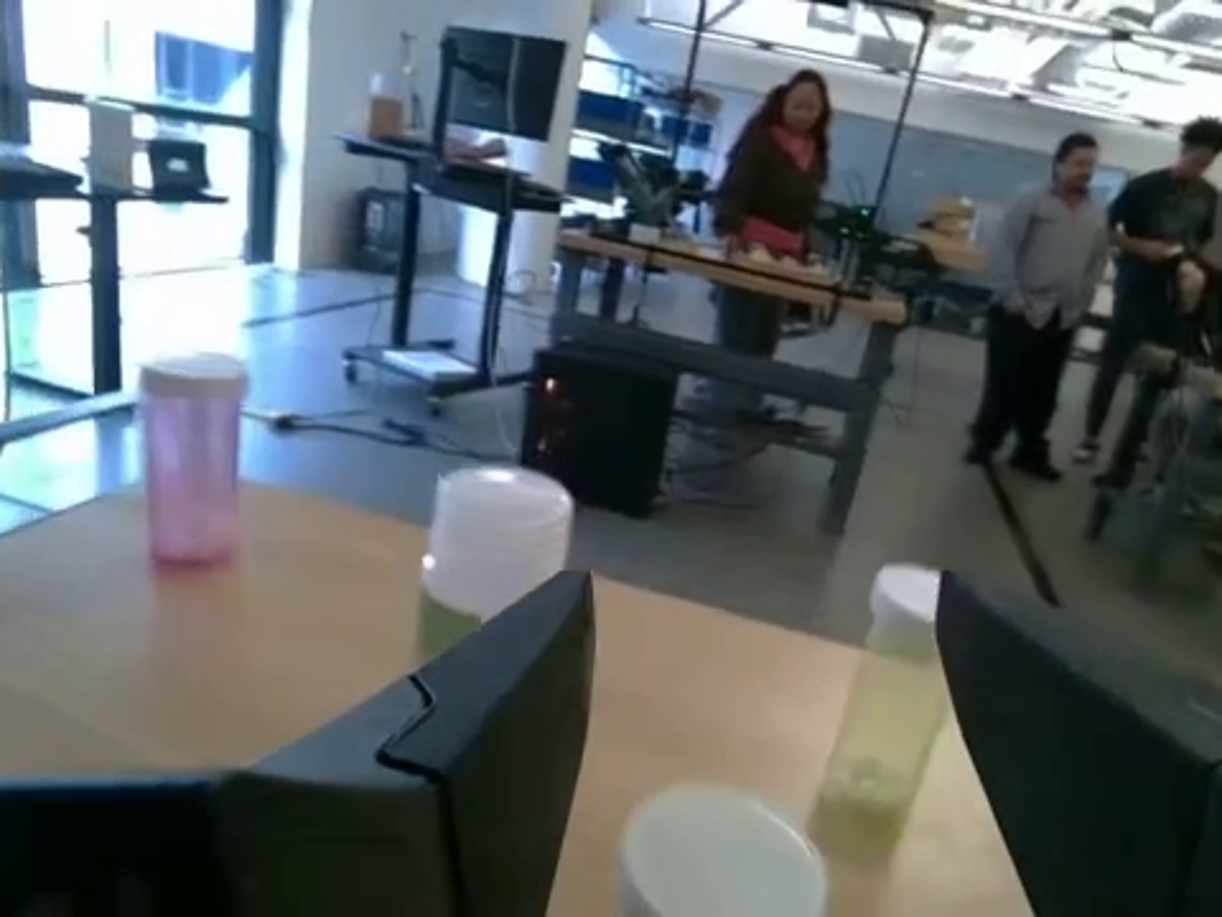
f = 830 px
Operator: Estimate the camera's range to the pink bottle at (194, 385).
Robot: around 22.9 centimeters
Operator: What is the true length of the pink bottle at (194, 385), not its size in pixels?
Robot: around 6.1 centimeters
